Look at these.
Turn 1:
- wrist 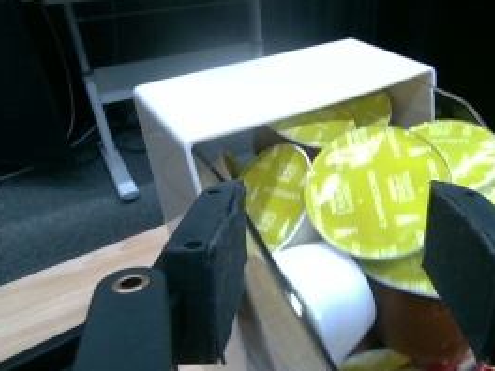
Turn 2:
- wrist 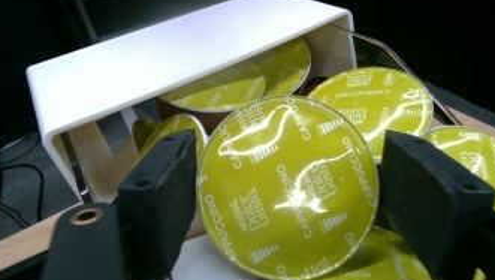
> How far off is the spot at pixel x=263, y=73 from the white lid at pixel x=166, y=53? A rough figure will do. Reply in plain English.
That's roughly 0.05 metres.
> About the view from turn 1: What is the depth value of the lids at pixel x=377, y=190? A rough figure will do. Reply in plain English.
About 0.14 metres from the camera.
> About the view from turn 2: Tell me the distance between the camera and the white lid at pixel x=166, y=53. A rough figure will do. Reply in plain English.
About 0.14 metres from the camera.
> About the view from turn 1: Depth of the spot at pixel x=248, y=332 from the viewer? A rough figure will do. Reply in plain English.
About 0.18 metres.
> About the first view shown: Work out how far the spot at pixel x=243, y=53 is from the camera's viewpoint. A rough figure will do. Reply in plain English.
Around 1.94 metres.
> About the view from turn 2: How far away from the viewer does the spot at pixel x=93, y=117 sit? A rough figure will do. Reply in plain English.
Depth: 0.11 metres.
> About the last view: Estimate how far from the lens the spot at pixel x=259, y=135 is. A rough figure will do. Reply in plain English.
Estimated at 0.09 metres.
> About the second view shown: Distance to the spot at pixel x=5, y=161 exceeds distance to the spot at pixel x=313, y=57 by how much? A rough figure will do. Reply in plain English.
About 1.38 metres.
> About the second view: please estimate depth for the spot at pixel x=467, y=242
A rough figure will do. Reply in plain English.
Close to 0.06 metres.
